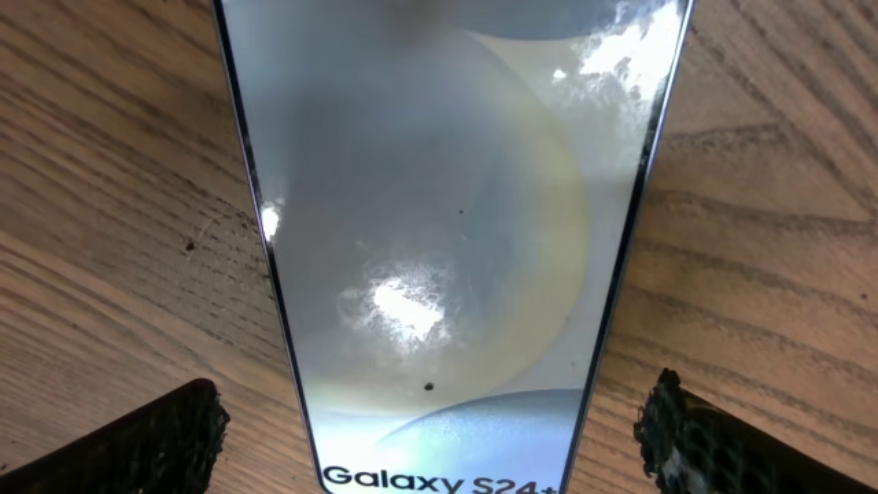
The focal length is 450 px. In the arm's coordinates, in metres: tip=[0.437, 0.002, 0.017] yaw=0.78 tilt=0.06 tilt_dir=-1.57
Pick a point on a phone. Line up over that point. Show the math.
Phone: at (449, 118)
Going straight down, the gripper lands at: (439, 359)
Gap right in the picture: about 0.002 m
Gap up in the picture: about 0.057 m
Picture right, in the arm's axes = (cos(yaw), sin(yaw)) = (cos(0.78), sin(0.78)) = (0.711, 0.703)
Picture up, in the arm's axes = (-sin(yaw), cos(yaw)) = (-0.703, 0.711)
Move = gap right * picture right + gap up * picture up = 0.002 * (0.711, 0.703) + 0.057 * (-0.703, 0.711) = (-0.039, 0.042) m
New position = tip + move = (0.437, 0.002) + (-0.039, 0.042) = (0.398, 0.044) m
Length of the move = sqrt((-0.039)^2 + 0.042^2) = 0.057 m
Lined up to begin with (within 0.02 m)? 0.057 >= 0.02, so no
